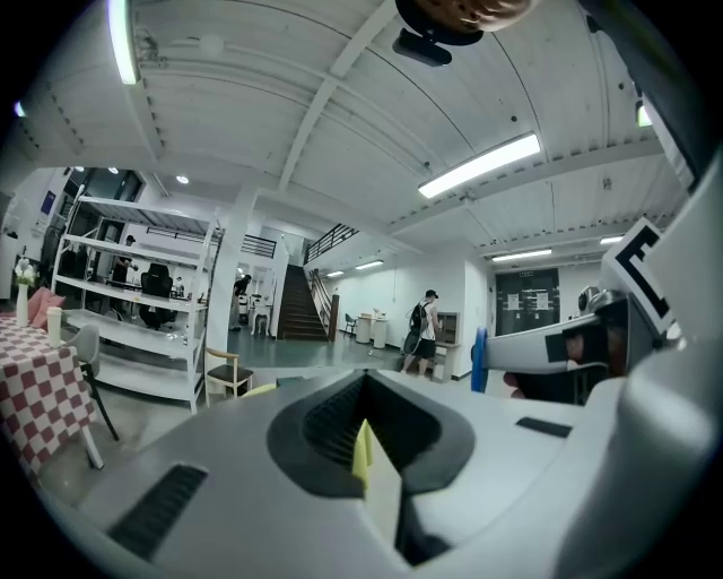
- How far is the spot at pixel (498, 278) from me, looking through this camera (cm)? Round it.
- 451 centimeters.
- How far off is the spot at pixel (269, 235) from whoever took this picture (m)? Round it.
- Approximately 6.85 meters.
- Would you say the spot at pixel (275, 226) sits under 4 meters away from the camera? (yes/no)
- no
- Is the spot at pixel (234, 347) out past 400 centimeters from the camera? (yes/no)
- no
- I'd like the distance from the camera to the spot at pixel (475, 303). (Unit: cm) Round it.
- Depth: 324 centimeters.
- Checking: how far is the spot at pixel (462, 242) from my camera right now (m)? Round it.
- Around 3.12 meters.
